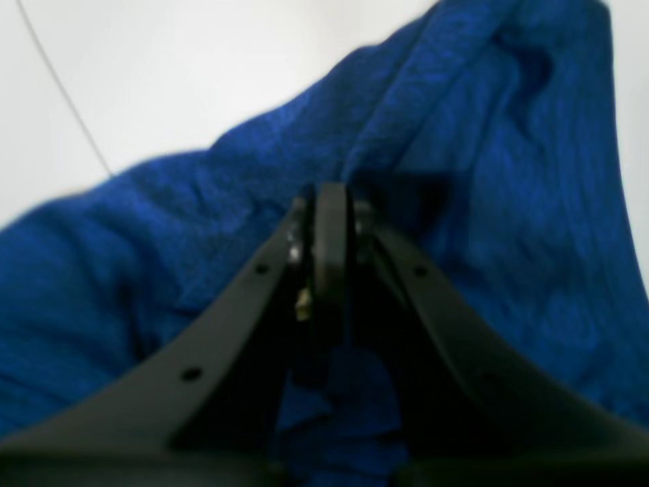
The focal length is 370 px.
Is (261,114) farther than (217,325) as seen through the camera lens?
Yes

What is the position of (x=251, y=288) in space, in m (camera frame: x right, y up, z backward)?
(-0.015, -0.010, -0.080)

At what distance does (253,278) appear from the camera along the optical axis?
83mm

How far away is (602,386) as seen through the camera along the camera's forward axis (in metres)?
0.140

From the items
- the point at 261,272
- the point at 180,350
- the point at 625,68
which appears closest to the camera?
the point at 180,350

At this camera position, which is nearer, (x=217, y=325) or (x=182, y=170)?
(x=217, y=325)

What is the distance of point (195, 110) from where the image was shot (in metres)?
0.136

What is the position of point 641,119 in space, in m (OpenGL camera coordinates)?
(0.112, 0.044, -0.125)

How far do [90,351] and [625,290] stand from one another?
20.5 centimetres

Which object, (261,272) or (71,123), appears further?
(71,123)

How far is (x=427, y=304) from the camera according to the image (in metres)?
0.072

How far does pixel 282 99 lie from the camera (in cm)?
12.9

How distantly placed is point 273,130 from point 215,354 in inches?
3.37

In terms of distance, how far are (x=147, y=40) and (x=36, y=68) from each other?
0.043 meters

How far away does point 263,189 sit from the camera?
12.9 cm

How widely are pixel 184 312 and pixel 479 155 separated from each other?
4.79 inches

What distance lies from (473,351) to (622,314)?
0.114 metres

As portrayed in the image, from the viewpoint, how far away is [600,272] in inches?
5.14

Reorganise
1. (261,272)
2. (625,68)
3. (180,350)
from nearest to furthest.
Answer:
(180,350), (261,272), (625,68)

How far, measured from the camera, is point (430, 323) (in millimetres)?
68

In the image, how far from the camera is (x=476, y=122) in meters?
0.122

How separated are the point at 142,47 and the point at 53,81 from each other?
1.42 inches

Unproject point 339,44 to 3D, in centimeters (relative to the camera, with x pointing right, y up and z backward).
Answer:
(0.5, 6.8, -12.6)
